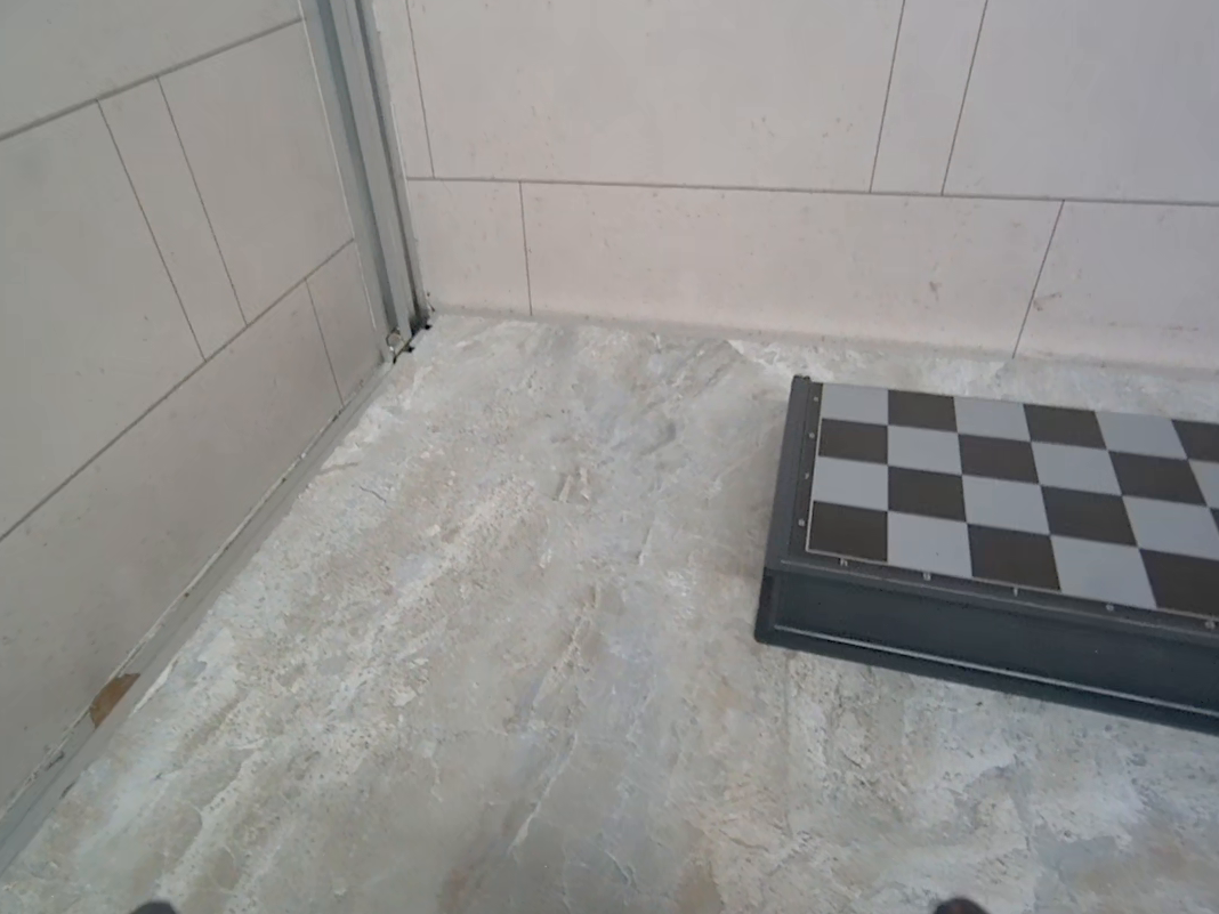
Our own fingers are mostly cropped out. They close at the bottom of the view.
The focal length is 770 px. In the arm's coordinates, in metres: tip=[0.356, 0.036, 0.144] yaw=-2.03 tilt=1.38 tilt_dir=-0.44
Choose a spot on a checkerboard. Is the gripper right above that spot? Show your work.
Checkerboard: pixel (1155, 519)
Going straight down, the gripper lands: below the image
Offset right in the image ≈ 0.206 m
Offset up in the image ≈ 0.165 m
Image right, in the arm's axes = (cos(yaw), sin(yaw)) = (cos(-2.03), sin(-2.03)) = (-0.443, -0.896)
Image up, in the arm's axes = (-sin(yaw), cos(yaw)) = (0.896, -0.443)
Move = offset right * image right + offset up * image up = 0.206 * (-0.443, -0.896) + 0.165 * (0.896, -0.443) = (0.057, -0.258) m
Goal = tip + move = (0.356, 0.036) + (0.057, -0.258) = (0.413, -0.222) m
Distance to move = sqrt(0.057^2 + (-0.258)^2) = 0.264 m
Lined up (within 0.02 m)? 0.264 >= 0.02, so no
